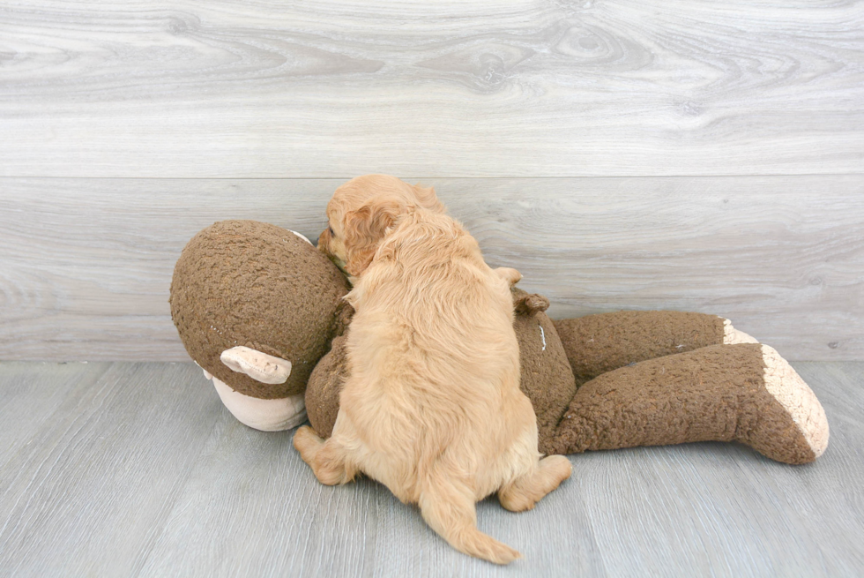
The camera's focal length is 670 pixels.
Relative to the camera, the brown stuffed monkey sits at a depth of fifty-three centimetres.
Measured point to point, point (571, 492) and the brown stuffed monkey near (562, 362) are ten centimetres apart.
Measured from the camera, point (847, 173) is fifty-seven centimetres away.
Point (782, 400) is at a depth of forty-eight centimetres.
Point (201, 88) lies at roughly fifty-five centimetres from the camera.
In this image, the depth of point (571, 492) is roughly forty-eight centimetres.
